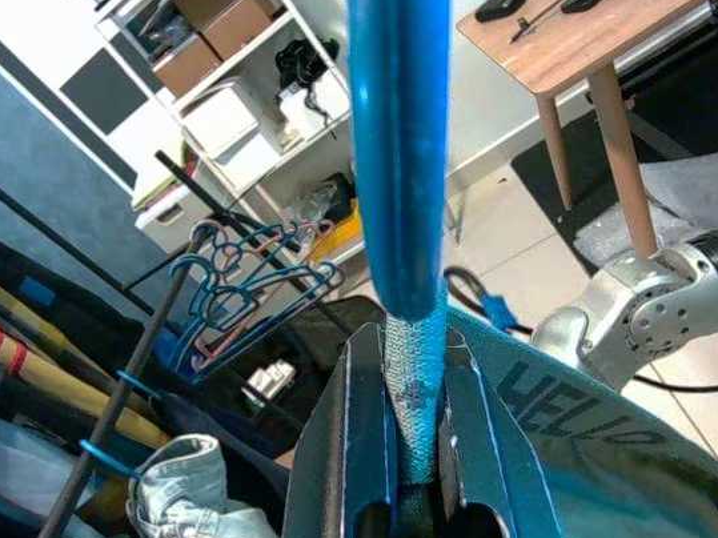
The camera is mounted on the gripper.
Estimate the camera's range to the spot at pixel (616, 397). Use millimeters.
Around 139 millimeters.

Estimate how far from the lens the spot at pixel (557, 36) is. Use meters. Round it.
The depth is 1.05 meters.

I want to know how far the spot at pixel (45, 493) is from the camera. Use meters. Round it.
Maybe 0.53 meters.

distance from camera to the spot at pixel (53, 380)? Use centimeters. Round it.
It's about 59 centimeters away.

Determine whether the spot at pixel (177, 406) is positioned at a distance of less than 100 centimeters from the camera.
yep

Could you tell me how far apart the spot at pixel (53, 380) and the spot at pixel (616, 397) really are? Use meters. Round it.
Just about 0.60 meters.

